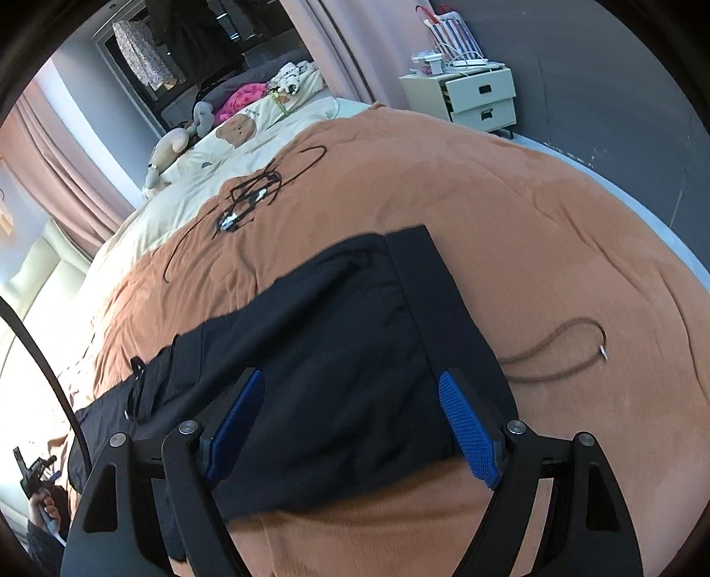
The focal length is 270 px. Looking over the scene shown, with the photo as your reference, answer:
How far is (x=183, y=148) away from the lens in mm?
1012

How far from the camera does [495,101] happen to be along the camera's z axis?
3.283 ft

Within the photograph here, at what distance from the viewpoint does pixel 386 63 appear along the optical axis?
109.7 cm

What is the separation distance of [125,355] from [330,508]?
49.1 cm

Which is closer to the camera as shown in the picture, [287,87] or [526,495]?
[526,495]

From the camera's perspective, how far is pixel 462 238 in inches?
8.92

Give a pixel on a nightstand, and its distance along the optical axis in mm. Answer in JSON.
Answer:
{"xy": [479, 98], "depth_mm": 985}

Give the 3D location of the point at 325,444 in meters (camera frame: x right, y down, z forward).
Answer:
(-0.018, 0.089, 0.162)

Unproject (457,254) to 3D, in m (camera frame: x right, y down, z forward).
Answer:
(0.086, -0.040, 0.220)

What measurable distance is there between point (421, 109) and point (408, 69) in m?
0.265

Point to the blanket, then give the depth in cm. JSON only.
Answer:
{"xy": [555, 231], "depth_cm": 19.2}

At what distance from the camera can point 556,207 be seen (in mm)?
204

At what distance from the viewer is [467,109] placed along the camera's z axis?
1.038 m

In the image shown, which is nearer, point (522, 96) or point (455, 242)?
point (455, 242)

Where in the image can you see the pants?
[337,337]

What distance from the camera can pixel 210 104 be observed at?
1.004 m

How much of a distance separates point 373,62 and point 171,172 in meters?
1.158

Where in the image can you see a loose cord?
(551, 377)

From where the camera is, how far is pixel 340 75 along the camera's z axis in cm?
107.1

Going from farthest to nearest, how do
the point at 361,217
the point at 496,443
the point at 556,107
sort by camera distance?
the point at 556,107 → the point at 361,217 → the point at 496,443

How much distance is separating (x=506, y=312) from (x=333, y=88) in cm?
152.2
